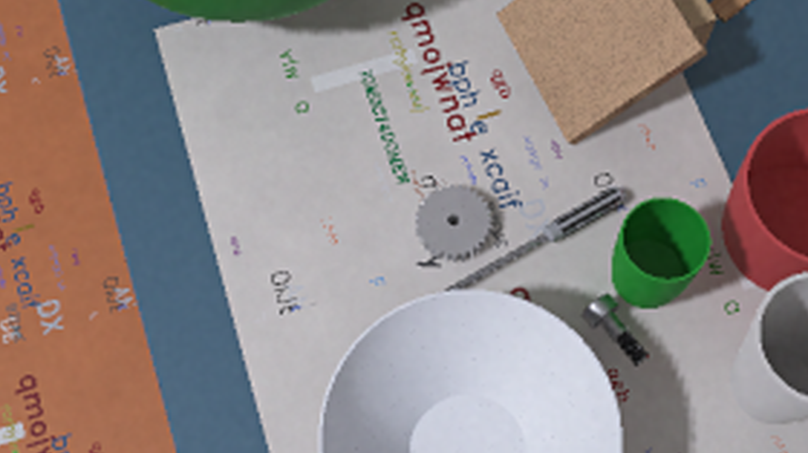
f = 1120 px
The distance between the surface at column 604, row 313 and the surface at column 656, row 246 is 0.07m.
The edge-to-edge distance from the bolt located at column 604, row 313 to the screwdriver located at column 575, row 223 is 0.05m.
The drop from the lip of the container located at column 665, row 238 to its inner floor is 0.06m.
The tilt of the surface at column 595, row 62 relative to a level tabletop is 33°.
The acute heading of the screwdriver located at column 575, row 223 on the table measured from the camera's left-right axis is 30°.
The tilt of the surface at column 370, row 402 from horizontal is 51°.
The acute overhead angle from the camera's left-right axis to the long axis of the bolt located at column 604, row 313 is 53°.
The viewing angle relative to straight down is 22°.
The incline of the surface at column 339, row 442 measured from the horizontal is 56°.
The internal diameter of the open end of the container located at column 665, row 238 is 0.05m.
